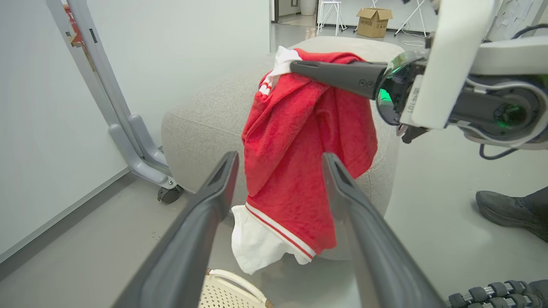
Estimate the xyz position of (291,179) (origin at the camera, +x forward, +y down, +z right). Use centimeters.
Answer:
(24.2, 3.7, 2.0)

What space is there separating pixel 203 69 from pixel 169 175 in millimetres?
474

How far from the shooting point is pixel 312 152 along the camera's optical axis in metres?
0.226

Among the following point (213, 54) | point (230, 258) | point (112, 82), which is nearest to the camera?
point (230, 258)

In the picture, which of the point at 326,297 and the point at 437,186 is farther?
the point at 437,186

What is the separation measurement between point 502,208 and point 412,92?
802mm

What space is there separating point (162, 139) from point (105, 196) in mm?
393

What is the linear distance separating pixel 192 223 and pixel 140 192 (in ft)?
2.621

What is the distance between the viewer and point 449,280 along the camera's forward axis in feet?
1.633

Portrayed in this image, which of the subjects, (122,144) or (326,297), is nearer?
(326,297)

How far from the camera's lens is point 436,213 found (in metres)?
0.655

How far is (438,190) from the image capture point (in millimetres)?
728

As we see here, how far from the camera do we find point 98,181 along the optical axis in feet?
2.093

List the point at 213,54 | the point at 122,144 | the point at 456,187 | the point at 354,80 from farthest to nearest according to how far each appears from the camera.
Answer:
the point at 213,54 → the point at 456,187 → the point at 122,144 → the point at 354,80

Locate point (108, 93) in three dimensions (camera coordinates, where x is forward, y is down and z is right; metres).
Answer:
(0.604, -0.157, -0.490)

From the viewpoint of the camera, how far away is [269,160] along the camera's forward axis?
0.217 metres

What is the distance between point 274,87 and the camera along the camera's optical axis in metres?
0.200

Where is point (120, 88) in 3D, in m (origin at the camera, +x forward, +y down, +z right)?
(0.625, -0.179, -0.469)

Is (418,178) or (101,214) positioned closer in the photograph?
(101,214)

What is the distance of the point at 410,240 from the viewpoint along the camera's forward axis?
0.585 meters

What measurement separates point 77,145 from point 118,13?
385 millimetres

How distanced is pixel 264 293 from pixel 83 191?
599 mm

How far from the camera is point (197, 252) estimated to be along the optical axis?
2.43 inches
